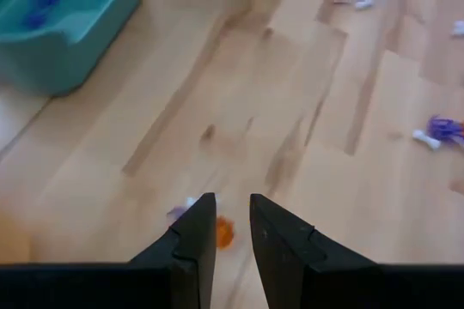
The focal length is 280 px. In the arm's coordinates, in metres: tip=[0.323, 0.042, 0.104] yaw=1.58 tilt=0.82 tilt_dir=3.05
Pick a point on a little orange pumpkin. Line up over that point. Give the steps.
Little orange pumpkin: at (224, 232)
Where the gripper would land: (207, 249)
Offset right in the image: about 0.013 m
Offset up in the image: about 0.013 m
Image right, in the arm's axes = (cos(yaw), sin(yaw)) = (cos(1.58), sin(1.58)) = (-0.009, 1.000)
Image up, in the arm's axes = (-sin(yaw), cos(yaw)) = (-1.000, -0.009)
Move = offset right * image right + offset up * image up = 0.013 * (-0.009, 1.000) + 0.013 * (-1.000, -0.009) = (-0.013, 0.013) m
Goal = tip + move = (0.323, 0.042) + (-0.013, 0.013) = (0.310, 0.055) m
Distance to move = sqrt((-0.013)^2 + 0.013^2) = 0.018 m
Already lined up (within 0.02 m)? 0.018 < 0.02, so yes
